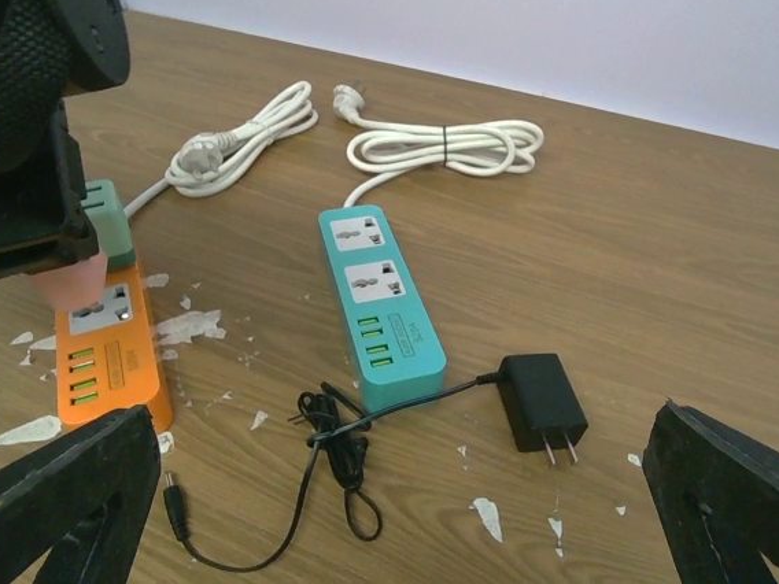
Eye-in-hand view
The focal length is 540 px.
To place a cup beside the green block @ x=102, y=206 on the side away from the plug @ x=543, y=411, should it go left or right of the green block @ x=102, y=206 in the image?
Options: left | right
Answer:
left
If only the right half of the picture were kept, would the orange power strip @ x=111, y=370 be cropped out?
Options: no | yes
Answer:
yes
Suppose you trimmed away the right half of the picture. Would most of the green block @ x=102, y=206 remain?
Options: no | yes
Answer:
yes
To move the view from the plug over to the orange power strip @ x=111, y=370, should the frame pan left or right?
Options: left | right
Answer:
left
